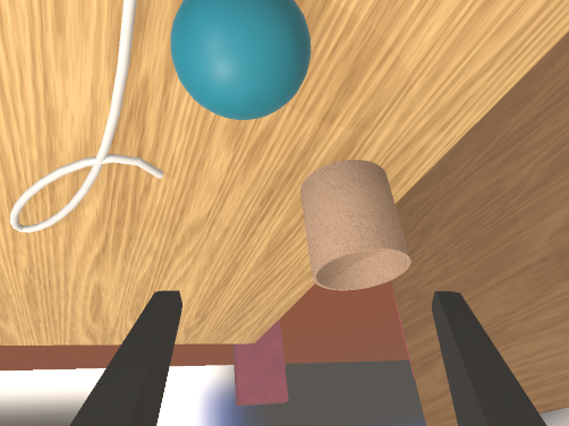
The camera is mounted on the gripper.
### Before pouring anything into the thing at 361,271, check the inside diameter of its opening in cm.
7.1 centimetres

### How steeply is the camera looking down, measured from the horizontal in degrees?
31 deg

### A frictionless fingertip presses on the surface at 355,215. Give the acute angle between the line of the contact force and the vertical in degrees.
90 deg

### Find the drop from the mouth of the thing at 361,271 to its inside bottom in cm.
7.6 centimetres

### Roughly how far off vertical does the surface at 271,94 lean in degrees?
68 deg

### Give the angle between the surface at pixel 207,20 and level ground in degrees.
64 deg

